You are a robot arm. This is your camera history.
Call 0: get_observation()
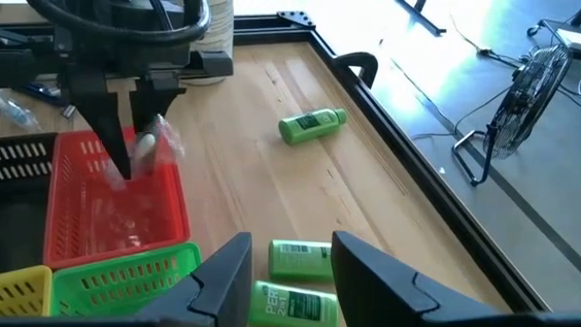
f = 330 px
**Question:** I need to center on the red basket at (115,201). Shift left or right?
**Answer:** left

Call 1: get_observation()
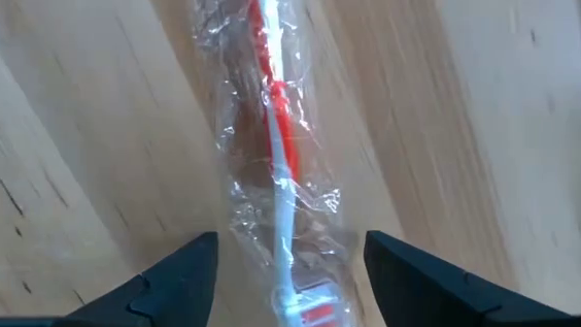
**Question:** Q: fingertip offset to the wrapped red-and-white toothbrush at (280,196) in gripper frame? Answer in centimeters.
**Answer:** left: 0.6 cm; up: 1.8 cm; back: 0.5 cm

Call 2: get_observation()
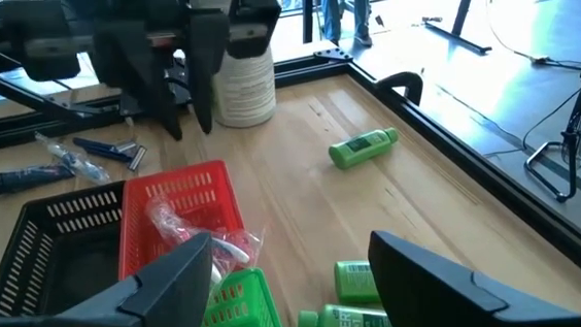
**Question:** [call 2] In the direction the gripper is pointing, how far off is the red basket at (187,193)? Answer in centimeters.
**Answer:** 27.0 cm

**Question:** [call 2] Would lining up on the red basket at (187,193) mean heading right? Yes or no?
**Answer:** no

